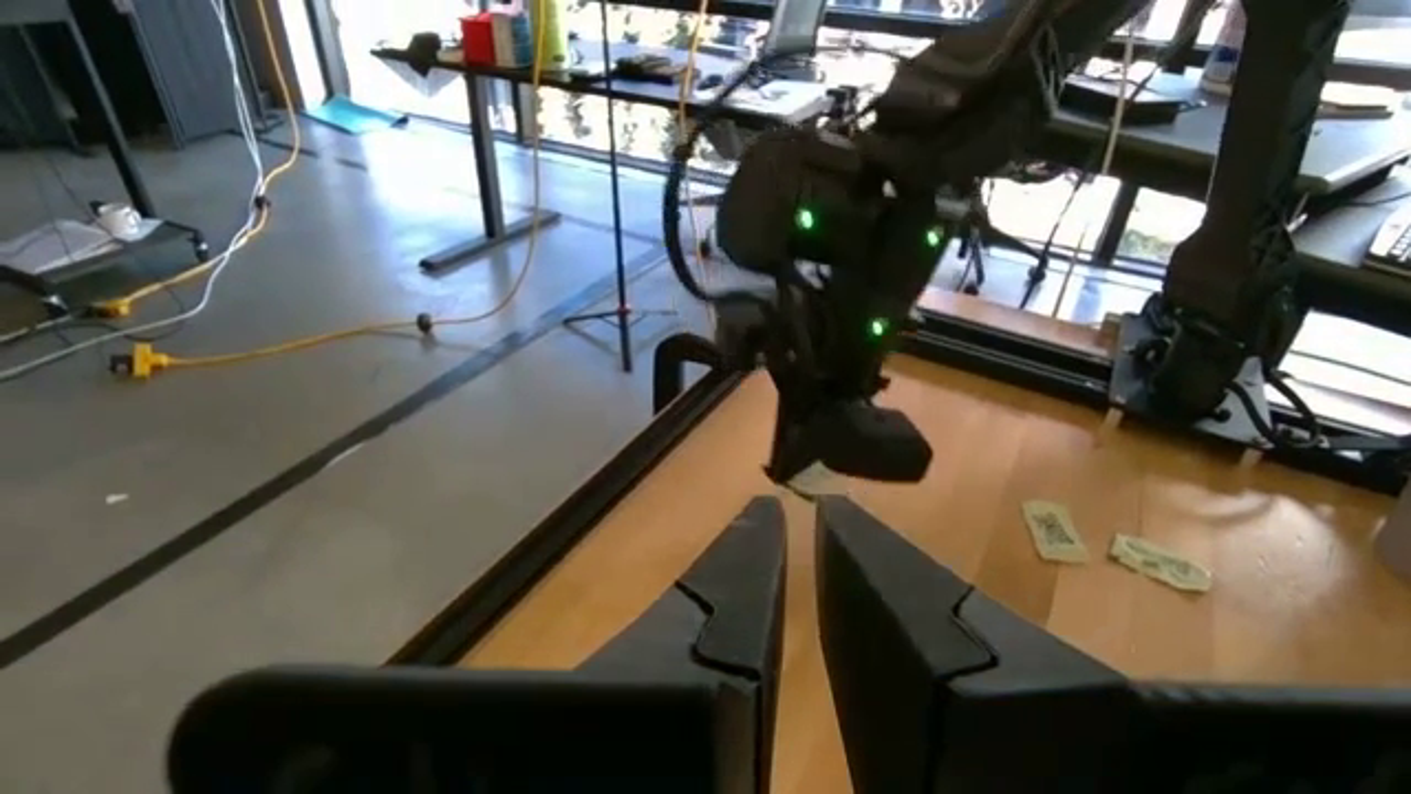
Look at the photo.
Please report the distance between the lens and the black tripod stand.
Around 253.3 cm.
